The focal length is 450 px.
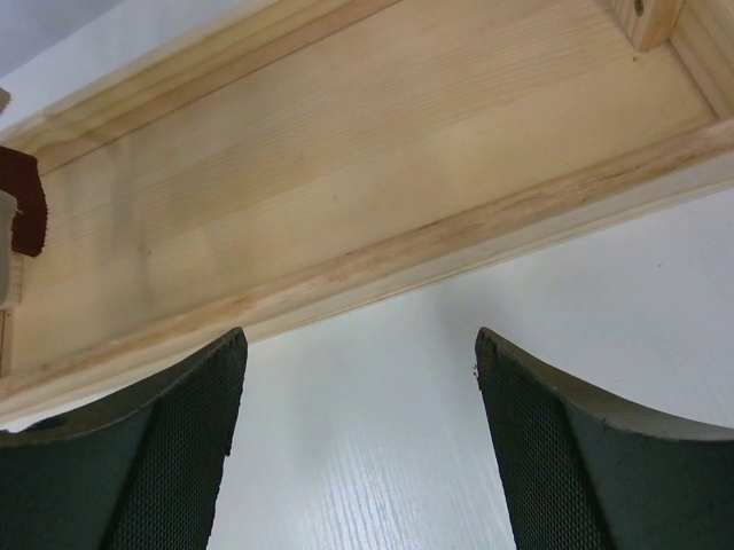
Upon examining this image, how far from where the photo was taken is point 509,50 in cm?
29.7

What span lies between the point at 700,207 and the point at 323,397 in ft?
0.78

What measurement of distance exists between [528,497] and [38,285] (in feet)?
1.40

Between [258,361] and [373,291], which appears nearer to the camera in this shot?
[373,291]

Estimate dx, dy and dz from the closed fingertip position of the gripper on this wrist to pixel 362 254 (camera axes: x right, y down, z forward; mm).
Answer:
(1, -32, 89)

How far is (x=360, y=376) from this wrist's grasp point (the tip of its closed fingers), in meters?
0.13

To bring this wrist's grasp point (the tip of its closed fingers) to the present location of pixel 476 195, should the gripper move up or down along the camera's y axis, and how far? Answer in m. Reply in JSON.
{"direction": "up", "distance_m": 0.071}

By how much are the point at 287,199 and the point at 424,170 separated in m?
0.10

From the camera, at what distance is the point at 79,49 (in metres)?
0.47

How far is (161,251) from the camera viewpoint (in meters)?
0.35

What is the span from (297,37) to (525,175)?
21.2 cm

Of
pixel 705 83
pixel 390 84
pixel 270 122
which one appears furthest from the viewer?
pixel 270 122

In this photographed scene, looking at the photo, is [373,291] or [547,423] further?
[373,291]

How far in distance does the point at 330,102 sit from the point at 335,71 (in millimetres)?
28

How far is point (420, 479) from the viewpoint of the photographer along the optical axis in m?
0.25

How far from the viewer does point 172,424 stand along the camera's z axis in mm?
92

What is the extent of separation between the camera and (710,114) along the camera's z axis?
0.24 meters

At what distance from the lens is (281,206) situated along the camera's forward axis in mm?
322

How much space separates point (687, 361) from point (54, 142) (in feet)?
1.61

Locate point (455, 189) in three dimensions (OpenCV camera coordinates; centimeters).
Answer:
(5.7, -5.4, 28.2)

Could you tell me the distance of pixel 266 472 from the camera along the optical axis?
27.5 cm

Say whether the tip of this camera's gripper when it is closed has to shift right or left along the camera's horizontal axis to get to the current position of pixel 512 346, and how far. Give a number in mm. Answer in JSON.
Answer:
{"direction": "right", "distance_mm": 43}

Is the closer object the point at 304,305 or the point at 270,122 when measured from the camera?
the point at 304,305

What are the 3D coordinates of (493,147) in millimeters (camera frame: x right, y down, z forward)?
(81, -81, 281)

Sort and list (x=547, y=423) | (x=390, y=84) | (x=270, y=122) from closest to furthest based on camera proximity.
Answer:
(x=547, y=423) → (x=390, y=84) → (x=270, y=122)

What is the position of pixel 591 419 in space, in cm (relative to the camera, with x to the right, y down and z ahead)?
(3.8, 2.4, 7.5)

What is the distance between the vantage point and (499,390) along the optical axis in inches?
4.78
